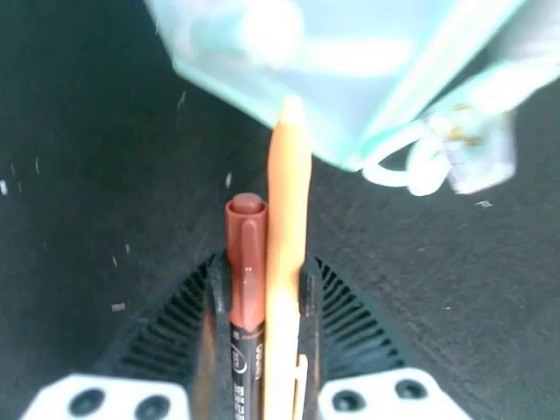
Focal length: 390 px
Query: How far is the brown pen at (247, 262) located from the orange pen at (287, 245)?
Result: From the brown pen at (247, 262) to the orange pen at (287, 245) it is 0.6 inches.
Query: Checking: how far is the brown pen at (247, 262) from my camera right now?
Result: The brown pen at (247, 262) appears at a camera distance of 5.1 inches.
Query: Hey, which is nearer the camera, the spot at pixel (20, 48) or the orange pen at (287, 245)?
Result: Weighing the spot at pixel (20, 48) against the orange pen at (287, 245) for camera distance, the nearer is the orange pen at (287, 245).
Query: camera to the spot at pixel (225, 277) longer than camera to the spot at pixel (385, 241)?
Result: no
Query: Compute the depth of the spot at pixel (391, 20) in camera coordinates.
Result: Relative to the camera, the spot at pixel (391, 20) sits at a depth of 10.2 inches.
Query: Compare the spot at pixel (133, 353) with the spot at pixel (376, 140): which one is closer to the camera?
Result: Comparing how far the spot at pixel (133, 353) and the spot at pixel (376, 140) are from the camera, the nearer is the spot at pixel (133, 353).
Query: Camera-to-spot at pixel (521, 255) range?
Result: The spot at pixel (521, 255) appears at a camera distance of 11.4 inches.
